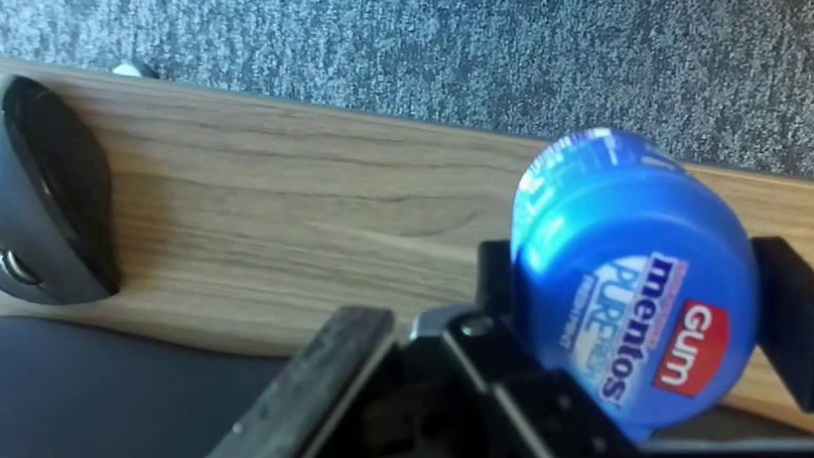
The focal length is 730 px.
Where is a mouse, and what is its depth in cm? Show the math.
Pixel: (21, 175)
Edge pixels: (12, 75), (32, 301)
Span in the image = √((32 − 12)² + (301 − 75)²) = 227 px
Real span ≈ 9.9 cm
Distance = focal length × real span ÷ span in the image = 730 × 9.9 ÷ 227 = 31.8 cm
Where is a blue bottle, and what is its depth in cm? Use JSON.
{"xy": [630, 249], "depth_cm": 14.3}
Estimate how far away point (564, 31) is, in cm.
102.0
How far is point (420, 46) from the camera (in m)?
1.05
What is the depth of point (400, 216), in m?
0.32
